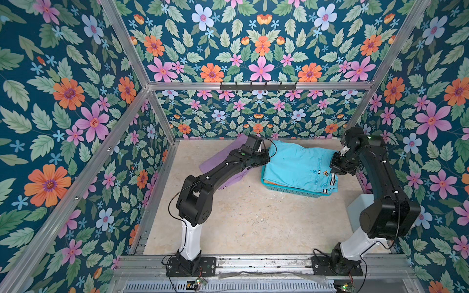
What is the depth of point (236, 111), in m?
1.105
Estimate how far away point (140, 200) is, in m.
0.938
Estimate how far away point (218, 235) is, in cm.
84.4
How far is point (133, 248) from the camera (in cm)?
84.6
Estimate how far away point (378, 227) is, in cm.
47.5
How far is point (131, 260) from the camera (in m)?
0.783
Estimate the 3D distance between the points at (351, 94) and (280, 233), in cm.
84.8
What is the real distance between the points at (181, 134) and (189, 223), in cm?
83.7
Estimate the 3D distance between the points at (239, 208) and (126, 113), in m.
0.690
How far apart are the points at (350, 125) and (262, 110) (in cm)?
57.1
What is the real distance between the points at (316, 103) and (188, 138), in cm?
87.2
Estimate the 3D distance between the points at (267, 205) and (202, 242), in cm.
35.4
